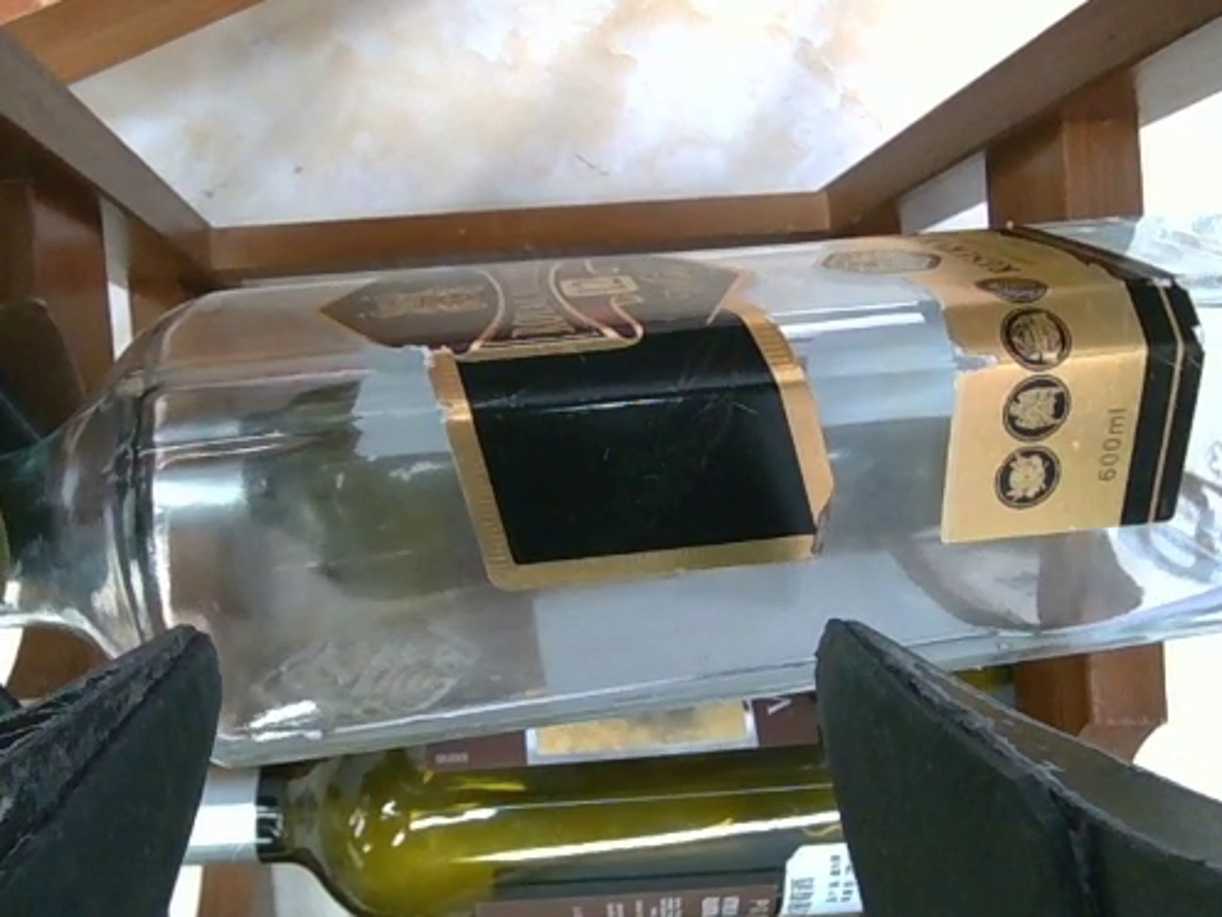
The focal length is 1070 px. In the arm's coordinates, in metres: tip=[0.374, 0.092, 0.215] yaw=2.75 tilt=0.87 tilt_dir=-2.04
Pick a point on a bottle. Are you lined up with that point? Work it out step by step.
Bottle: pixel (511, 494)
Going straight down, the gripper lands at: (512, 635)
Offset right in the picture ≈ -0.001 m
Offset up in the picture ≈ 0.020 m
Picture right, in the arm's axes = (cos(yaw), sin(yaw)) = (cos(2.75), sin(2.75)) = (-0.924, 0.382)
Picture up, in the arm's axes = (-sin(yaw), cos(yaw)) = (-0.382, -0.924)
Move = offset right * picture right + offset up * picture up = -0.001 * (-0.924, 0.382) + 0.020 * (-0.382, -0.924) = (-0.007, -0.019) m
Goal = tip + move = (0.374, 0.092) + (-0.007, -0.019) = (0.367, 0.073) m
Length of the move = sqrt((-0.007)^2 + (-0.019)^2) = 0.02025 m
Lined up (within 0.02 m)? 0.02025 >= 0.02, so no
